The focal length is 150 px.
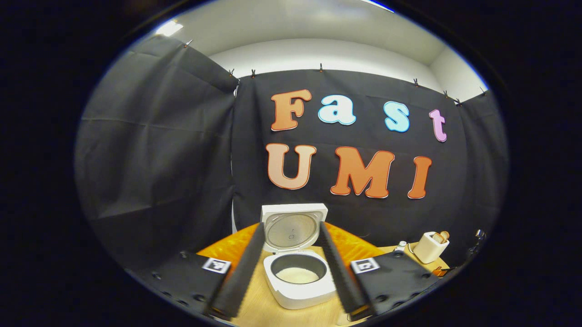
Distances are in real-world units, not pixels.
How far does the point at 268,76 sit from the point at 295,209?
107.8 centimetres

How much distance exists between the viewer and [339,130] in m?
0.80

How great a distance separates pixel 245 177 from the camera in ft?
3.22

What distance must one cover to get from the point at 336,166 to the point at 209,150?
77.0 cm

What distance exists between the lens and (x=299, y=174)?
86.7cm

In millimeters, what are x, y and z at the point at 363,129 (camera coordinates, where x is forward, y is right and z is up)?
(758, 420, 242)

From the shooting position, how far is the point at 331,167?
81.1cm

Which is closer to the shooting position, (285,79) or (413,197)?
(413,197)

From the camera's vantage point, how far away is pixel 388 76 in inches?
28.40

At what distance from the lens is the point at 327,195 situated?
819mm

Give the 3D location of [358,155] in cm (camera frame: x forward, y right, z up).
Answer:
(76.2, 37.9, 6.4)

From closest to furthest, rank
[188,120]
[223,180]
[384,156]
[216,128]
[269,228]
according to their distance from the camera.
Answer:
1. [269,228]
2. [188,120]
3. [384,156]
4. [216,128]
5. [223,180]

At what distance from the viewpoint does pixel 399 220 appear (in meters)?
0.68

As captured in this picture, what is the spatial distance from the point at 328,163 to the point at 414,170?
575mm

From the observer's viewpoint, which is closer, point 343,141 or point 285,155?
point 343,141

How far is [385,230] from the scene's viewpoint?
0.70 m

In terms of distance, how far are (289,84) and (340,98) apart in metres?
0.38
